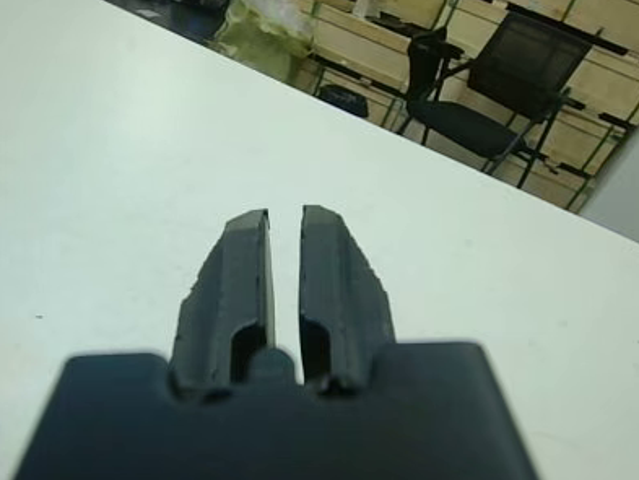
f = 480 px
(1) Straight-line distance, the point at x=207, y=101 to the point at x=486, y=23? [m] Answer in JSON.
Solution: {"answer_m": 2.31}
(2) What is the depth value of the point at x=366, y=204? [m] Answer in JSON.
Solution: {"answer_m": 0.42}
(3) distance from the point at x=366, y=204 to the point at x=194, y=5? [m] Answer in JSON.
Solution: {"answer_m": 3.94}
(4) What distance separates the point at x=207, y=101 from the camera? [m] Answer in JSON.
Solution: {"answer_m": 0.49}
(5) how far the point at x=522, y=7 from the point at x=161, y=251
[m] Answer in JSON.
Solution: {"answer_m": 2.57}
